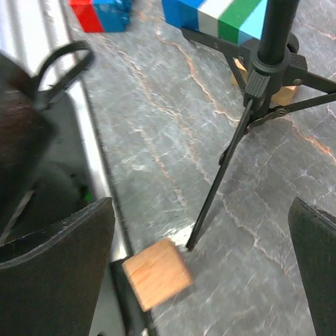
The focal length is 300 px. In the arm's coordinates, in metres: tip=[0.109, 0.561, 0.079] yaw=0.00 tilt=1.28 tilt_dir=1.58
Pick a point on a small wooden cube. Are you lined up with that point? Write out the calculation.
Small wooden cube: at (157, 273)
Going straight down, the gripper lands at: (204, 225)
Gap right in the picture ≈ -0.025 m
Gap up in the picture ≈ -0.031 m
Picture right, in the arm's axes = (cos(yaw), sin(yaw)) = (cos(0.00), sin(0.00)) = (1.000, 0.000)
Picture up, in the arm's axes = (-sin(yaw), cos(yaw)) = (0.000, 1.000)
Move = gap right * picture right + gap up * picture up = -0.025 * (1.000, 0.000) + (-0.031) * (0.000, 1.000) = (-0.025, -0.031) m
Target = tip + move = (0.109, 0.561) + (-0.025, -0.031) = (0.084, 0.530) m
Distance to move = sqrt((-0.025)^2 + (-0.031)^2) = 0.040 m
Lined up (within 0.02 m)? 0.040 >= 0.02, so no
